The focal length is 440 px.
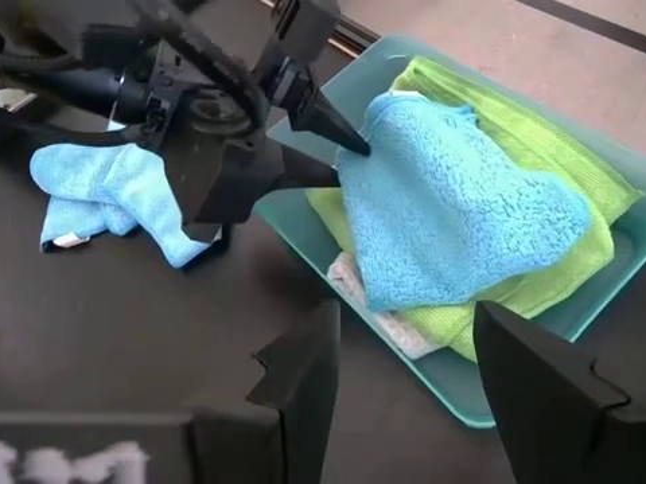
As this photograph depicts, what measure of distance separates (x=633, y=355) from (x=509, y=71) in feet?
4.658

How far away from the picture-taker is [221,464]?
0.041 m

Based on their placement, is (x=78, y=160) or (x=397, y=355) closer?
(x=397, y=355)

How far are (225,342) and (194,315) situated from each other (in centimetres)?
3.9

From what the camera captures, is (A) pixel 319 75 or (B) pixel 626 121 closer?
(A) pixel 319 75

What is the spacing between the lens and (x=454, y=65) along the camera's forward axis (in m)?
0.320

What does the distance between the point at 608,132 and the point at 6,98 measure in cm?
140.4

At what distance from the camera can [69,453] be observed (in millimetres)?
37

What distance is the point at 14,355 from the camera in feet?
1.306

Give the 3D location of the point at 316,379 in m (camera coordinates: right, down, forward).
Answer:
(-0.001, 0.024, 0.076)

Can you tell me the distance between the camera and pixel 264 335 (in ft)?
1.102

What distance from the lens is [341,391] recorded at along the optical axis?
297mm

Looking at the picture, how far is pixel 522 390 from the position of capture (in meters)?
0.075

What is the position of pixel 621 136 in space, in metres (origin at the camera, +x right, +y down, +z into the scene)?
(0.878, -0.312, 1.194)

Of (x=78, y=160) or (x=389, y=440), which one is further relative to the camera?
(x=78, y=160)

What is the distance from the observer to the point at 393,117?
0.276 metres

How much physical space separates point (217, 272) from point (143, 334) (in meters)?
0.077

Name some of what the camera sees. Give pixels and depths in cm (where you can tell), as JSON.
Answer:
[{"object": "light blue towel", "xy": [450, 230], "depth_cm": 24.7}, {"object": "pale cloth", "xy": [382, 316], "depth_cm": 27.3}, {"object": "lime green towel", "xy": [564, 160], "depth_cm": 26.1}, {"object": "teal tray", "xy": [627, 270]}]
